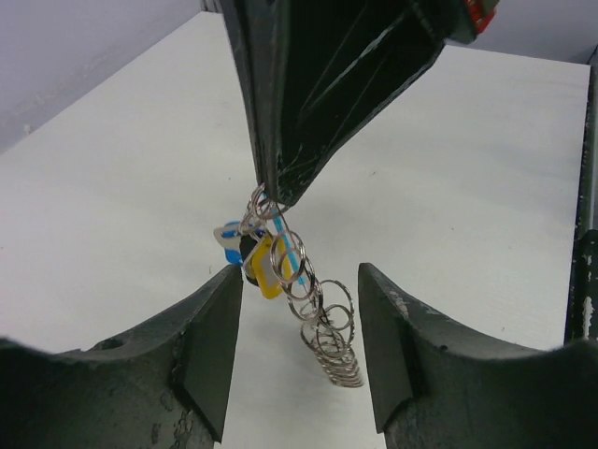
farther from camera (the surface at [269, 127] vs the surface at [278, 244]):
The surface at [278, 244]
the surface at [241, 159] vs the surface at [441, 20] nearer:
The surface at [441, 20]
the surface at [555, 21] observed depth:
55 cm
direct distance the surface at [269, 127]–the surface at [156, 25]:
73 cm
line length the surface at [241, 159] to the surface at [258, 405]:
29 cm
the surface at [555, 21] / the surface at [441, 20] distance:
61 cm
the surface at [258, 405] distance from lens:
28 cm
